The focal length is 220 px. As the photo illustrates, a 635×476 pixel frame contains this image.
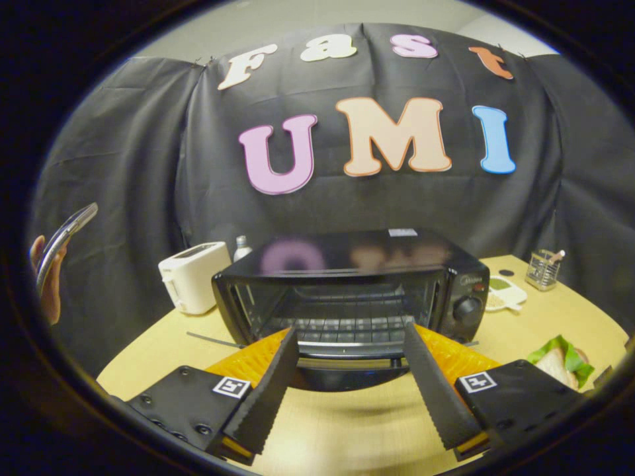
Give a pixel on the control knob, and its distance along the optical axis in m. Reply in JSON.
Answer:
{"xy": [468, 309], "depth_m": 0.174}

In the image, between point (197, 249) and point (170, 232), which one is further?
point (170, 232)

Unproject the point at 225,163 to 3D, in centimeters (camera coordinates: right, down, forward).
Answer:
(-36.5, -32.6, 74.0)

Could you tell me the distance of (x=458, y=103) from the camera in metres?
0.493

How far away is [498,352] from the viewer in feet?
0.678

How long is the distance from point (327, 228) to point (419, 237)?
16.95 inches

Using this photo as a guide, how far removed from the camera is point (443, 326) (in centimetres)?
19.6

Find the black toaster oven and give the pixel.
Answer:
(351, 291)

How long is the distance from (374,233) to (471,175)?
501 millimetres

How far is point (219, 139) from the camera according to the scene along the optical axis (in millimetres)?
718

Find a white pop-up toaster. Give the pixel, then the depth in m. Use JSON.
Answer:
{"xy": [192, 276], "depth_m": 0.476}

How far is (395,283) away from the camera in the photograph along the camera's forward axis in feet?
0.642

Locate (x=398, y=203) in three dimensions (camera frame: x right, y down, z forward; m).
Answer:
(0.253, -0.129, 0.645)

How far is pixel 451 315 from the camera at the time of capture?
18.9 centimetres

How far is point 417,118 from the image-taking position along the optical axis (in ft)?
1.795

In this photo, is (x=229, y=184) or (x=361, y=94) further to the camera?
(x=229, y=184)

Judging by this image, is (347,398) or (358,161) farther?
(358,161)

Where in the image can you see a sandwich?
(563,362)

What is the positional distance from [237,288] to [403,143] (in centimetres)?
64.3

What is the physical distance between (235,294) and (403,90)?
808 mm

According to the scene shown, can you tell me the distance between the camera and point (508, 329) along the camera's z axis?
0.812ft

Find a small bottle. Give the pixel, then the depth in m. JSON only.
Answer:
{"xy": [242, 248], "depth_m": 0.518}

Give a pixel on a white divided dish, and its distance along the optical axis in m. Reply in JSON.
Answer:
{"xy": [505, 293], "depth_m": 0.351}
